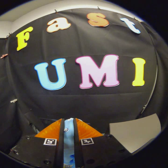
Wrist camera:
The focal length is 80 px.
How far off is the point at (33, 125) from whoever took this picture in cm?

Close to 87.9 centimeters.

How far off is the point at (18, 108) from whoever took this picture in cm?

Close to 70.3 centimeters.

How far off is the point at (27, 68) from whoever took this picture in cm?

Close to 60.1 centimeters.

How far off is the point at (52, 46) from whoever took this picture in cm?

Close to 54.1 centimeters.

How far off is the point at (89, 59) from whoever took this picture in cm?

Close to 57.7 centimeters.

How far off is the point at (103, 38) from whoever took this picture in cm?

Close to 51.3 centimeters.

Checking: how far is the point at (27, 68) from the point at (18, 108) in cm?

~66.5 centimeters

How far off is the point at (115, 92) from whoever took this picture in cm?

The point at (115, 92) sits about 64.8 centimeters away.

